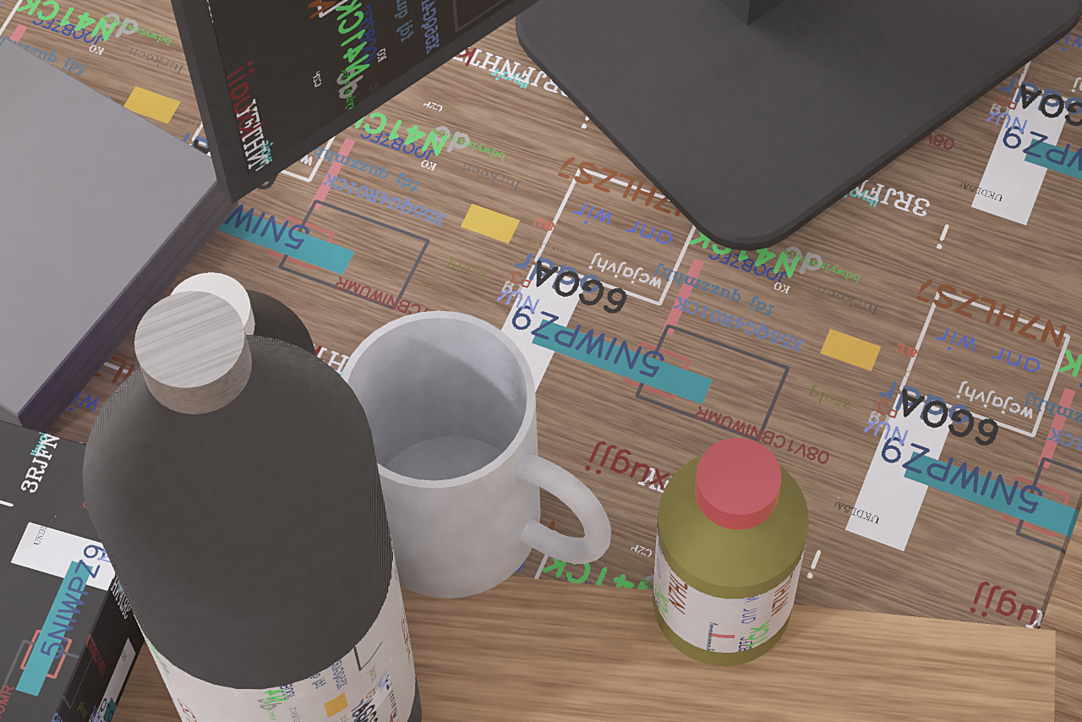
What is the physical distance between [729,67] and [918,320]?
0.475 feet

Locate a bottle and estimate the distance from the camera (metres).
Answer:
[249, 526], 0.680 metres

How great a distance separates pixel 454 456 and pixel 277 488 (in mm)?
291

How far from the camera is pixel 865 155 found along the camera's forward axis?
1.02 metres

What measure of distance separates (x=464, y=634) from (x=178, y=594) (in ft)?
0.83

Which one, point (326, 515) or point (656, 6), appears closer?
point (326, 515)

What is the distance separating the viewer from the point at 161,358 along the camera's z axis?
0.64 m

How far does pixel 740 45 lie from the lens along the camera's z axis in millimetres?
1053

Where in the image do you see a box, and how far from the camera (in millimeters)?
(84, 230), 990 millimeters

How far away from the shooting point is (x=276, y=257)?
1018mm

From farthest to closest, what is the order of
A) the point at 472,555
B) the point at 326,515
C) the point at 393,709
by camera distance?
the point at 472,555 → the point at 393,709 → the point at 326,515

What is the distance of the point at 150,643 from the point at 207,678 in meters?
0.03

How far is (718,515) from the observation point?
2.738 ft

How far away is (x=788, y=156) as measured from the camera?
3.364 ft

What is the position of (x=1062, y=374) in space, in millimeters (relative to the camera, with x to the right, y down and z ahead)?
(217, 5, 985)

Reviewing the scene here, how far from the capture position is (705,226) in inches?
39.82

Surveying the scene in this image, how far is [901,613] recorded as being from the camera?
0.94 m

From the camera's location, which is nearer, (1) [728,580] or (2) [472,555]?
(1) [728,580]

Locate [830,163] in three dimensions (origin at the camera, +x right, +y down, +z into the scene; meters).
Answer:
(0.125, -0.085, 1.023)
